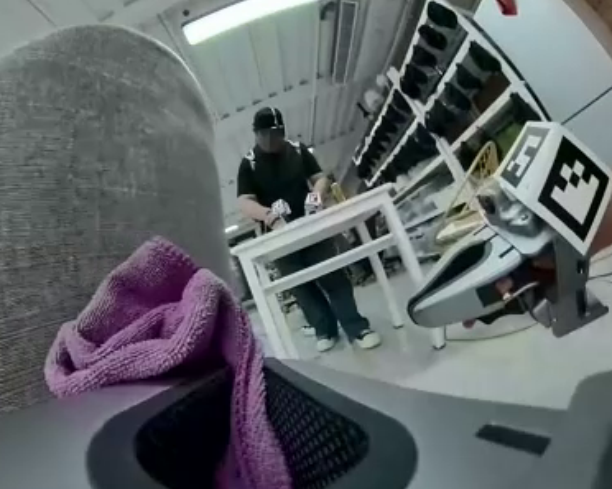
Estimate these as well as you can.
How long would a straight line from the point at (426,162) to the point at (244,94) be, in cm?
Estimated: 235.0 centimeters.
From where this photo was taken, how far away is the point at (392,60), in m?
2.712 meters from the camera.
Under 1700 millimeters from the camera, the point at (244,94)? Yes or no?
no
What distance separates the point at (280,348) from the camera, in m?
Maybe 1.099 meters.
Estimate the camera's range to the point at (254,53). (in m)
That's 2.306 meters.
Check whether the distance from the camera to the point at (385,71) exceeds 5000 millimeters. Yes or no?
no
